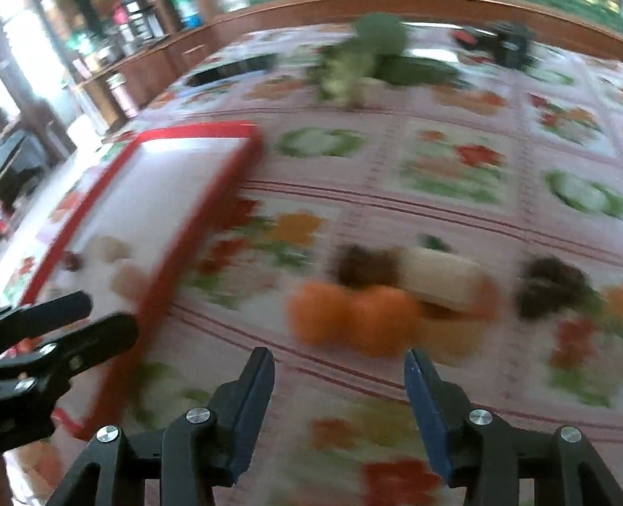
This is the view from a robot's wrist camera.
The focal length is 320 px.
What's the distance from my viewpoint to the surface at (447, 157), in mm? Leave out the unit.
235
Work out which of the surface at (69, 173) and the surface at (529, 420) is closer to the camera.
surface at (529, 420)
Can you tell me whether the surface at (395, 234) or the surface at (307, 170) is closer to the camera?
surface at (395, 234)
Am I right that the surface at (493, 448) is closer to the camera than the surface at (421, 82), or not?
Yep
Please determine how far apart the surface at (395, 234) and the surface at (529, 420) are. I need it in mm. Leave out the unit.
142
